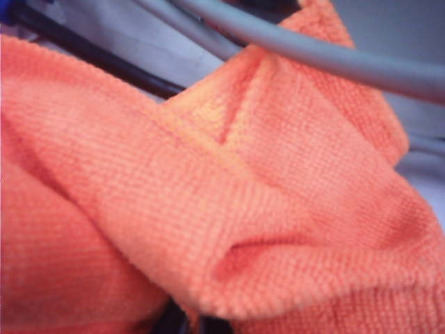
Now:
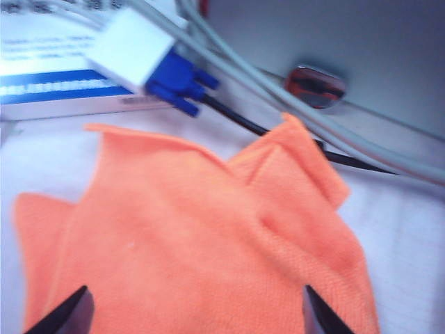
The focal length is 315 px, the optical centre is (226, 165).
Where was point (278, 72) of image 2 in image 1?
out of view
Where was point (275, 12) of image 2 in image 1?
out of view
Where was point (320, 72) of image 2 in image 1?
out of view
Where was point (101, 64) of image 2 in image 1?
out of view
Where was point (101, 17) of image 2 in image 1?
out of view
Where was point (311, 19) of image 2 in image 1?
out of view
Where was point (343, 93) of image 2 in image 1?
out of view
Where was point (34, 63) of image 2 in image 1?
out of view
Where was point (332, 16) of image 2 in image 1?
out of view
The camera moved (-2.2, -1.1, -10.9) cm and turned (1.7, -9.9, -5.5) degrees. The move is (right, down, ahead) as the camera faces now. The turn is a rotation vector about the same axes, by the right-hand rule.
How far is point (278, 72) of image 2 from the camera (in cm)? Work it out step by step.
Same point in image 1: out of view, so can't triangulate
Depth by eye ≈ 23.6 cm
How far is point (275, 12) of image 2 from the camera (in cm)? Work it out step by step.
Same point in image 1: out of view, so can't triangulate
Depth by eye ≈ 19.2 cm
